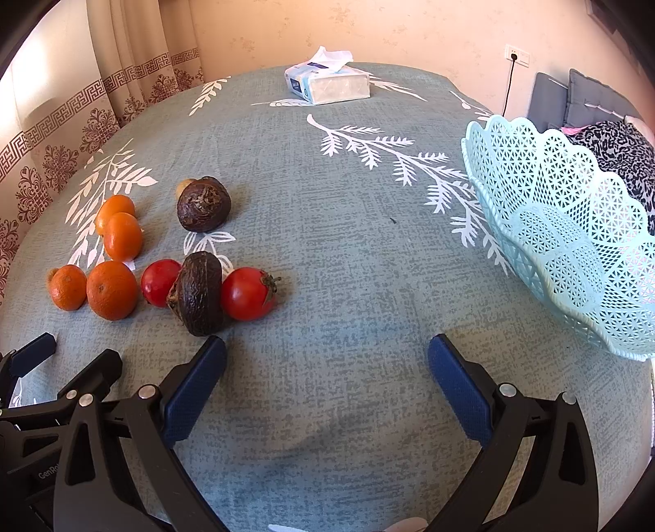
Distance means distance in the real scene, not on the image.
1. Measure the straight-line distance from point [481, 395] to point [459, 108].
approximately 40.3 centimetres
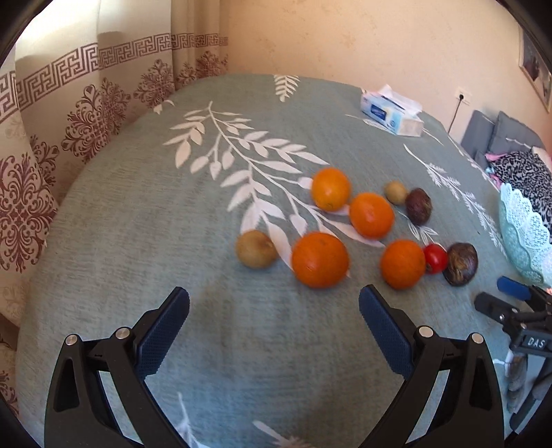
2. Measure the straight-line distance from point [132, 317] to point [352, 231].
approximately 18.7 centimetres
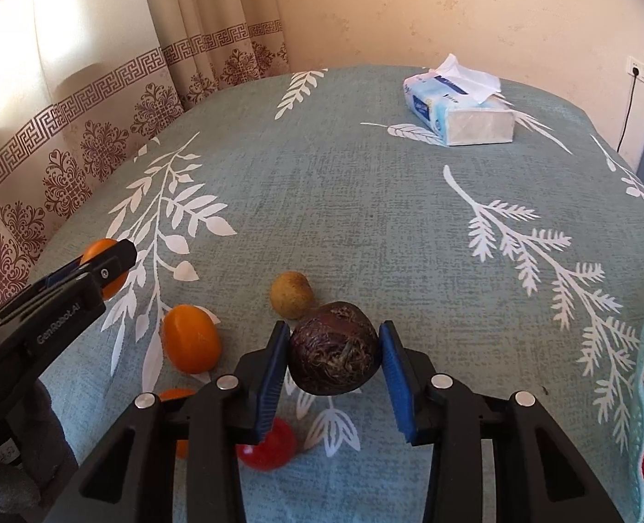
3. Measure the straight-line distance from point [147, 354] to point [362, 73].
approximately 47.7 centimetres
